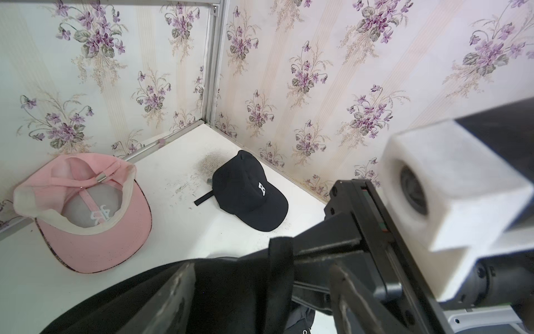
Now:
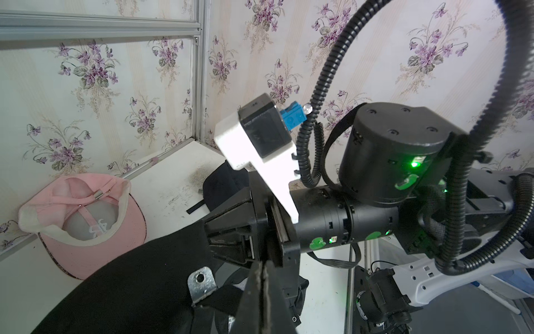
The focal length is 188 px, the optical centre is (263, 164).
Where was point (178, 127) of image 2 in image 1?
[188, 108]
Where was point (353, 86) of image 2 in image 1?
[391, 81]
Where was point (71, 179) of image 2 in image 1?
[72, 159]
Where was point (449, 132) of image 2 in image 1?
moved
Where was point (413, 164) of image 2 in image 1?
out of view
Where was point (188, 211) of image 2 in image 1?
[195, 202]
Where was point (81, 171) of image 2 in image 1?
[82, 150]
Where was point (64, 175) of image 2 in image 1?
[64, 154]
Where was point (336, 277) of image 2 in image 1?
hidden
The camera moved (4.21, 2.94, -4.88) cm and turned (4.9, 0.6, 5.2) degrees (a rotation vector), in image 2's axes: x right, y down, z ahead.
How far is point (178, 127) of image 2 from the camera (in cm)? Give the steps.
In image 1: (188, 108)
Lens distortion: small
With the camera's turn undone = (188, 108) rotated by (-4.9, -0.6, -5.2) degrees = (183, 132)
Disparity in x = 183 - 178 = 5 px, too small to triangulate
Estimated depth ≈ 77.0 cm
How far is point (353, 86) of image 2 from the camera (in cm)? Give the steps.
In image 1: (391, 81)
Lens distortion: small
With the camera's turn undone = (391, 81) rotated by (-4.9, -0.6, -5.2) degrees = (377, 89)
Disparity in x = 377 - 353 = 24 px
Pixels from centre = 377 - 263 = 114 px
Depth = (focal length * move right - pixels from centre * move ahead) / disparity = (188 * 4.21 - 114 * (-4.88)) / 24 = (791.48 - (-556.32)) / 24 = 1347.8 / 24 = 56.2 cm
